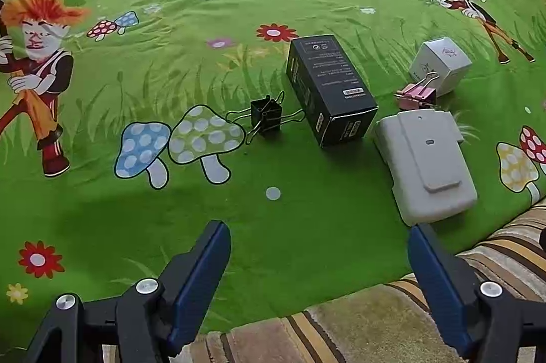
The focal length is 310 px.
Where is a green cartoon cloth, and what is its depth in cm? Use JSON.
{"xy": [93, 155], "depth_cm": 19.3}
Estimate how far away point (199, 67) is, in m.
0.258
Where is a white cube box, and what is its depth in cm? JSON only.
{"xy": [441, 55], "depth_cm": 26.2}
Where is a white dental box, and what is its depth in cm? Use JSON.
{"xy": [419, 143], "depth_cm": 21.8}
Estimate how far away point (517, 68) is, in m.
0.366
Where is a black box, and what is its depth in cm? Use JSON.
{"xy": [338, 103], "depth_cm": 21.1}
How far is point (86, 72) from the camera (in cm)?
23.5
